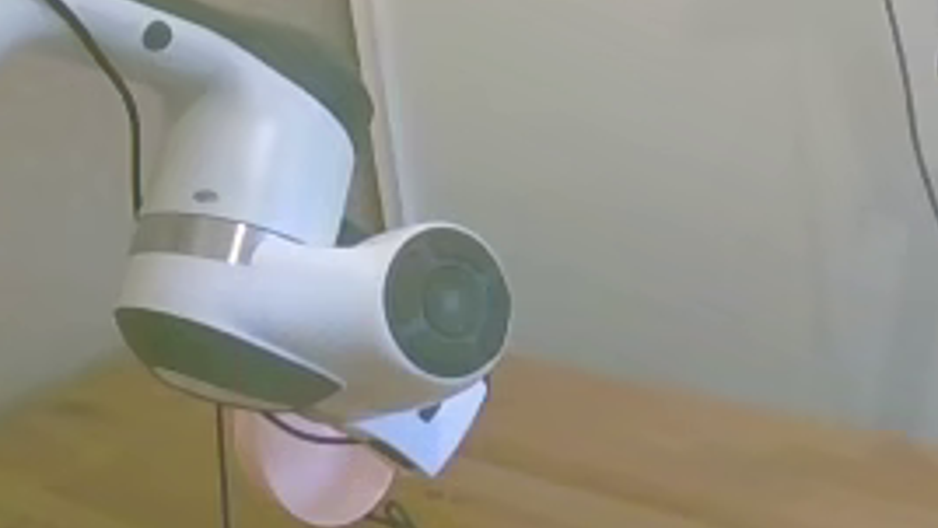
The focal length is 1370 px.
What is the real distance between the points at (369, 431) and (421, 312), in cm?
15.3
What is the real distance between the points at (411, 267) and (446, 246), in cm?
2.1
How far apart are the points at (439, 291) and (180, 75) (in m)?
0.156
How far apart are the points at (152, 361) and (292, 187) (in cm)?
10.2
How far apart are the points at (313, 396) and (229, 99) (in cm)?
14.3
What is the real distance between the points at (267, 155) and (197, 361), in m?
0.098
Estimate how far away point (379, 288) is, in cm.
60.3
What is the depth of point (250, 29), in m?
0.640
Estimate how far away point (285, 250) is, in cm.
61.6
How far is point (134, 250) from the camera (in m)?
0.633
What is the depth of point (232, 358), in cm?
61.2
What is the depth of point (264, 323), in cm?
61.0
